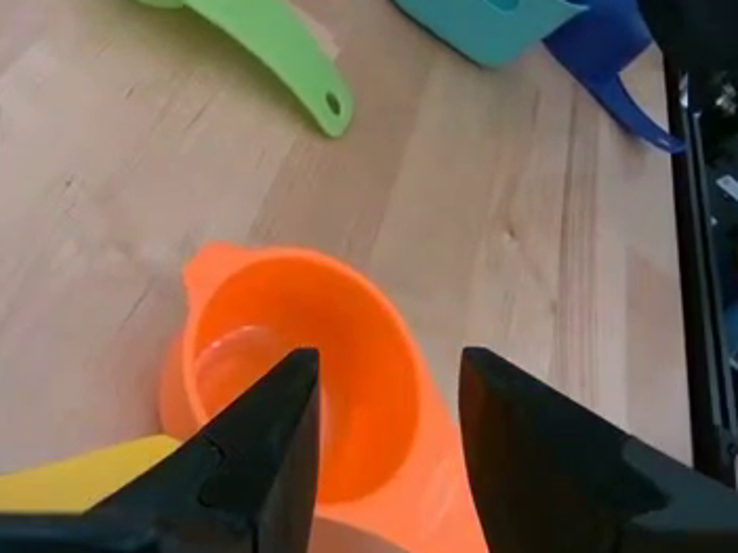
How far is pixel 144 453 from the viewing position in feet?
0.443

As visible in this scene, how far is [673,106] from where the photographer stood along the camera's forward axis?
1.719 ft

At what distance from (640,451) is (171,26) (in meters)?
0.244

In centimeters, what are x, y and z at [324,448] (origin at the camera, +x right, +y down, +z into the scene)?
(-1.4, 5.3, 21.0)

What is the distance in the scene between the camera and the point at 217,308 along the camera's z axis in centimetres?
18.2

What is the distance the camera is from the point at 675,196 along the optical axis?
0.465 metres

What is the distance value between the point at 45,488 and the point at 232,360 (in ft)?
0.304

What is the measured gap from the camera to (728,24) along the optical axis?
0.320 metres

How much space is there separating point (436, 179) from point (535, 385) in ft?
0.753

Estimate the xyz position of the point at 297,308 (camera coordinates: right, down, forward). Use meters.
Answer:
(-0.022, 0.009, 0.206)

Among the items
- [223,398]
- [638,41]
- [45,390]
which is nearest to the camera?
[45,390]

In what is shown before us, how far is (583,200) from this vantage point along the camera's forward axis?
0.381 m

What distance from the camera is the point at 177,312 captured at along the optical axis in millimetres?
208

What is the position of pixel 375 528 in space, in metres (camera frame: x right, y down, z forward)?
(0.001, 0.061, 0.167)

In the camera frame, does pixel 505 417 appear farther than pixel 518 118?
No

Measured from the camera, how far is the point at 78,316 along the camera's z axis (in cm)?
18.8

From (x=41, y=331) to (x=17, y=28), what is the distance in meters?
0.110

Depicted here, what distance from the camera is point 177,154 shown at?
9.23 inches

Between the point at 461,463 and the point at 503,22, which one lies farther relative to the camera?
the point at 503,22

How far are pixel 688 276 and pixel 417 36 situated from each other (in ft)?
0.692

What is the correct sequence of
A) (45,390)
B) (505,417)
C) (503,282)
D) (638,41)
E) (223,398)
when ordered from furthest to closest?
(638,41), (503,282), (223,398), (45,390), (505,417)

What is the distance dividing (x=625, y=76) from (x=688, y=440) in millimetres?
275

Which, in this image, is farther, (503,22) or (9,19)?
(503,22)
